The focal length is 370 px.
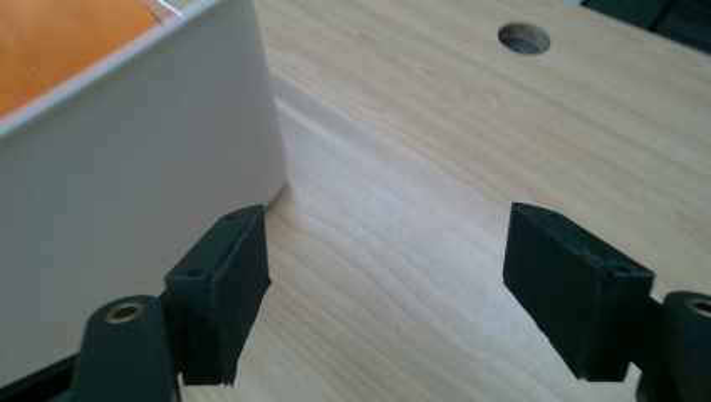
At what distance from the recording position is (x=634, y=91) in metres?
0.313

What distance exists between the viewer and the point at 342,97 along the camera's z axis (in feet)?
1.009

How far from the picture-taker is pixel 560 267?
0.078 meters

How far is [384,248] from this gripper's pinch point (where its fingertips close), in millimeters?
131

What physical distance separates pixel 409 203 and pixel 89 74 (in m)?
0.192

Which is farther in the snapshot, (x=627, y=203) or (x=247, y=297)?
(x=627, y=203)

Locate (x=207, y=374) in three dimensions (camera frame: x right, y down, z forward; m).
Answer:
(-0.029, 0.034, 0.071)

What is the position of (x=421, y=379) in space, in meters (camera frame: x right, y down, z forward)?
(0.038, 0.099, 0.203)

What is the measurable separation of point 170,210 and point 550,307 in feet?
0.542

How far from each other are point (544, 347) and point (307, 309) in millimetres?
141

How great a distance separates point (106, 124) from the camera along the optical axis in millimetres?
128

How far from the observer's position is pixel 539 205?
257mm

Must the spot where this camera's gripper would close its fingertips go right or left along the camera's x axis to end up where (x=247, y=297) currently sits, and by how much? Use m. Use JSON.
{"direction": "left", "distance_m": 0.033}

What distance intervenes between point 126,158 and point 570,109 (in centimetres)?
31.9

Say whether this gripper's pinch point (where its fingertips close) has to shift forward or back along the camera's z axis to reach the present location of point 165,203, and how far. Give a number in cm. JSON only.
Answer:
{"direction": "forward", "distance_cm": 5.9}

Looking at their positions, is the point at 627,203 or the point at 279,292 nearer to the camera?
the point at 279,292

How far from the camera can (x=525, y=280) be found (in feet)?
0.300

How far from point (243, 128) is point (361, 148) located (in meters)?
0.112

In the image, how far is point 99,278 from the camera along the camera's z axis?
0.165 m

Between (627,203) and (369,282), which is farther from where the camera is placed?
(627,203)

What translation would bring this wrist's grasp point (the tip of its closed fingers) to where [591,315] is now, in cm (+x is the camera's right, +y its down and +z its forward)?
(3.7, 1.4, -4.2)

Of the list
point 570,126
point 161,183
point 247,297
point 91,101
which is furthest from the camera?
point 570,126

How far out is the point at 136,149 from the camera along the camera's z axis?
0.143m

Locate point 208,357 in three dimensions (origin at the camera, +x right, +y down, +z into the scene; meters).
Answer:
(-0.028, 0.030, 0.070)

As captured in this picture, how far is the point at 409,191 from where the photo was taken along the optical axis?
262 mm

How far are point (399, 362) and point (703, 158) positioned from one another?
0.926ft

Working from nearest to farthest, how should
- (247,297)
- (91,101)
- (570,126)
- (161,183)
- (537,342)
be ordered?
(247,297) < (91,101) < (161,183) < (537,342) < (570,126)
